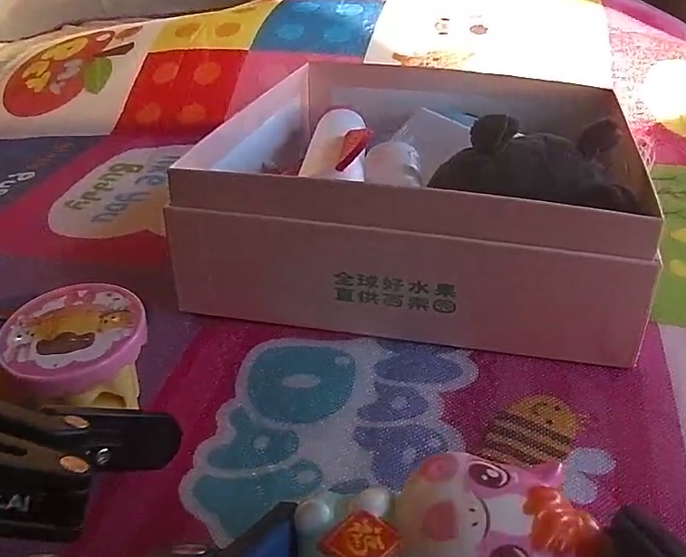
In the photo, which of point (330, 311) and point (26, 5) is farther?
point (26, 5)

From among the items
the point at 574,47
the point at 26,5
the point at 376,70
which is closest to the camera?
the point at 376,70

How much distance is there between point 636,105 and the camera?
18.87 inches

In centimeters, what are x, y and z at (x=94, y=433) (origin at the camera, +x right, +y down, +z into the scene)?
(-6.6, 3.8, 16.5)

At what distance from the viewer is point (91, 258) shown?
1.141 feet

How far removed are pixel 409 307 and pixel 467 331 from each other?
0.98 inches

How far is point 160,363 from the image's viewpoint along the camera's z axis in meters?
0.27

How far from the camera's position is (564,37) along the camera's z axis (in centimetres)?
52.9

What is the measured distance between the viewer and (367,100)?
1.367 ft

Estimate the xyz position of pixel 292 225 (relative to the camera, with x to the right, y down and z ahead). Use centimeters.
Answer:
(-1.9, -2.0, 25.6)

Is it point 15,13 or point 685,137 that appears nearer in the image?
point 685,137

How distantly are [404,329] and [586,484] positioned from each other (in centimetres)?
9.7

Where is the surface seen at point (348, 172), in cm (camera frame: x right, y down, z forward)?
(0.2, -4.4, 27.8)

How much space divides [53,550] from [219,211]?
0.460 feet

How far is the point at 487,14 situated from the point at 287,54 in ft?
0.58

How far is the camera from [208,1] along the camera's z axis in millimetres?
1469

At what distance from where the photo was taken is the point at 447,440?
0.23 meters

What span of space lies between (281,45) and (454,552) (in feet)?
1.65

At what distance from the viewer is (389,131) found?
0.42 m

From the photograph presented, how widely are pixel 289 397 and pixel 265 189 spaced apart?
7.8cm

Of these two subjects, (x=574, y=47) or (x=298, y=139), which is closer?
(x=298, y=139)

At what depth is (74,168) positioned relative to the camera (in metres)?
0.47

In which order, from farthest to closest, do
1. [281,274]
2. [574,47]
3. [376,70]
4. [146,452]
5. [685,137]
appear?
1. [574,47]
2. [685,137]
3. [376,70]
4. [281,274]
5. [146,452]
